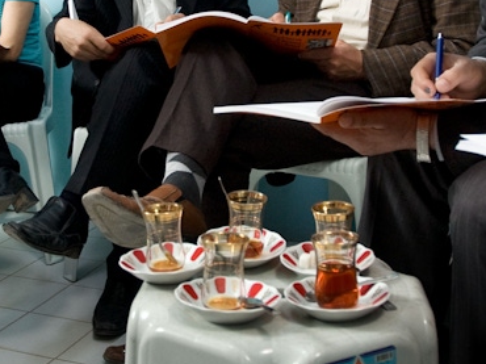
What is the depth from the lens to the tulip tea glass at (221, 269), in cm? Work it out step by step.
Edges: (225, 227), (222, 311)
Actual span across the line of sight ~ 10.7 cm
Span in the image = sqrt((225 - 222)**2 + (311 - 227)**2) = 84 px
Focal length ~ 800 px
Depth = focal length * actual span / span in the image = 800 * 10.7 / 84 = 101.9 cm
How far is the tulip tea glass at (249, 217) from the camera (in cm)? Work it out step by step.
Edges: (250, 189), (250, 239)
Actual span across the line of sight ~ 7.6 cm
Span in the image = 239 - 189 = 50 px
Depth = focal length * actual span / span in the image = 800 * 7.6 / 50 = 121.6 cm
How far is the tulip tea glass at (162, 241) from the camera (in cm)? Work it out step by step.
Edges: (162, 201), (162, 272)
Actual span across the line of sight ~ 10.7 cm
Span in the image = 272 - 201 = 71 px
Depth = focal length * actual span / span in the image = 800 * 10.7 / 71 = 120.6 cm
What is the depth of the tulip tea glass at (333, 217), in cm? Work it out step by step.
Edges: (312, 216), (353, 216)
Actual span across the line of sight ~ 5.8 cm
Span in the image = 353 - 312 = 41 px
Depth = focal length * actual span / span in the image = 800 * 5.8 / 41 = 113.2 cm
